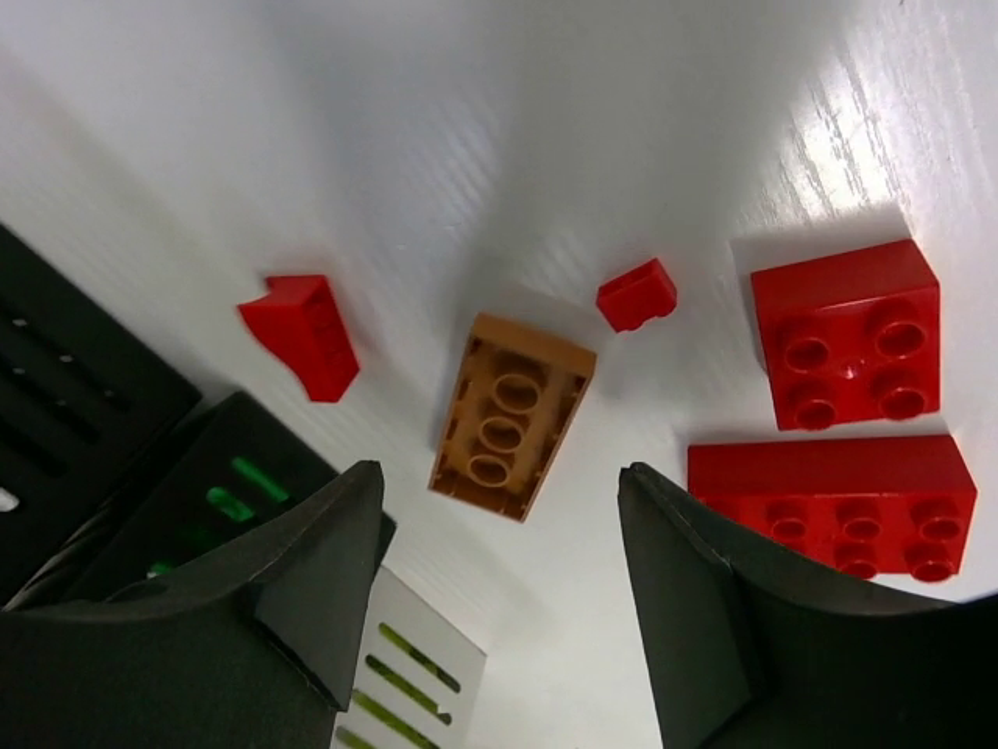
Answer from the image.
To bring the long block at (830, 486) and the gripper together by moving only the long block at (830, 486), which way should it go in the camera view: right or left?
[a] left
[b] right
[a] left

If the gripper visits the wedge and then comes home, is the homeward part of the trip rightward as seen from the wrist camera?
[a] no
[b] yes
[b] yes

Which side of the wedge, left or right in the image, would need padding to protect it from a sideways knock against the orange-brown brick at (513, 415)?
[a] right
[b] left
[a] right

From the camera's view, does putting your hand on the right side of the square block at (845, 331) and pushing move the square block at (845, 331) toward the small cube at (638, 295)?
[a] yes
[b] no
[a] yes

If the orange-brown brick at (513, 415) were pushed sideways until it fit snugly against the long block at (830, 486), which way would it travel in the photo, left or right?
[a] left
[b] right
[b] right

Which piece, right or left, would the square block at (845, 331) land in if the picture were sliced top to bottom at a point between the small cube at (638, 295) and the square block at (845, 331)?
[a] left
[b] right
[b] right

